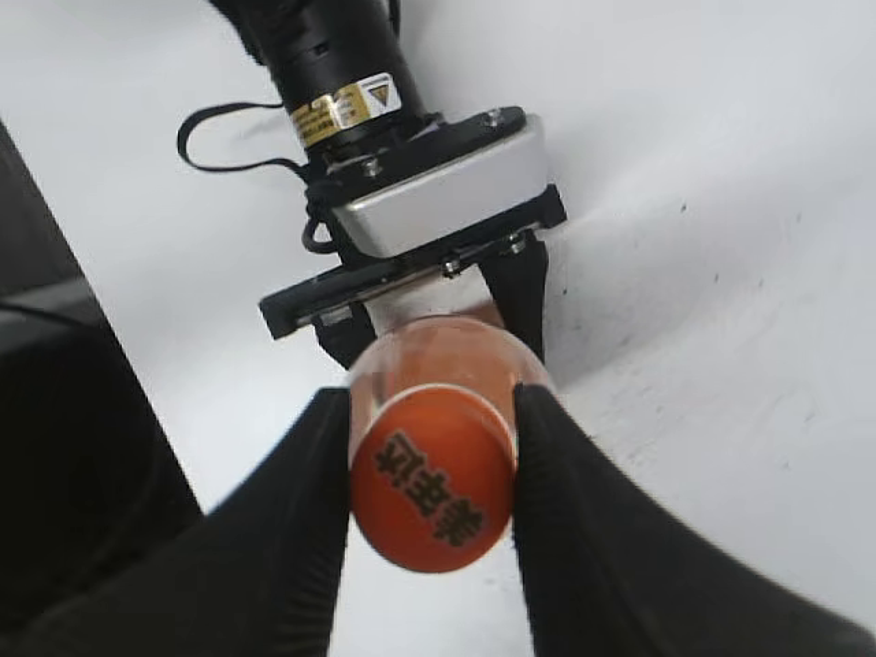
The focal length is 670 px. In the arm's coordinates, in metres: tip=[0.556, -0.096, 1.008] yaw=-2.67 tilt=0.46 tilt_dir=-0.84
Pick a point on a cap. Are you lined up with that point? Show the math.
Cap: at (431, 496)
Spot straight below the gripper: (434, 444)
Error right in the picture: about 0.000 m
Error up in the picture: about -0.006 m
Picture right, in the arm's axes = (cos(yaw), sin(yaw)) = (cos(-2.67), sin(-2.67)) = (-0.891, -0.454)
Picture up, in the arm's axes = (-sin(yaw), cos(yaw)) = (0.454, -0.891)
Move = error right * picture right + error up * picture up = 0.000 * (-0.891, -0.454) + (-0.006) * (0.454, -0.891) = (-0.003, 0.005) m
Goal = tip + move = (0.556, -0.096) + (-0.003, 0.005) = (0.553, -0.091) m
Distance to move = sqrt((-0.003)^2 + 0.005^2) = 0.006 m
Lined up (within 0.02 m)? 0.006 < 0.02, so yes
